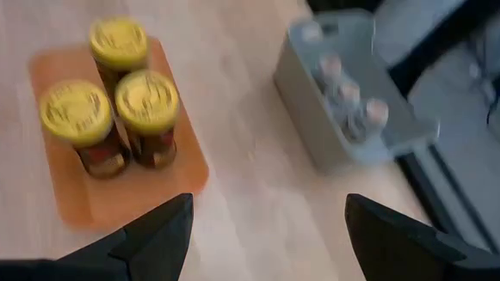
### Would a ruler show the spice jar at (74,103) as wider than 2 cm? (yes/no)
yes

